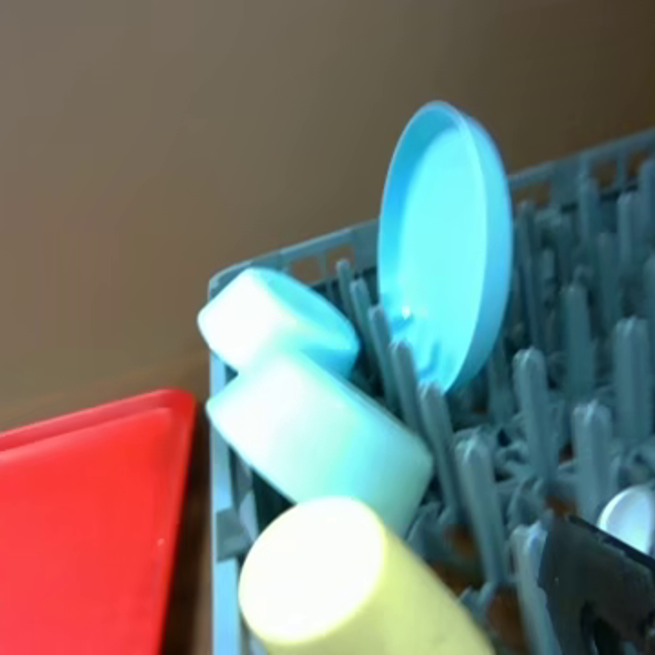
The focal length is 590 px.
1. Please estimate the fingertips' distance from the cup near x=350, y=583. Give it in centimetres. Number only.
10.5
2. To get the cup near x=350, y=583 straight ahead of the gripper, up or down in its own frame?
down
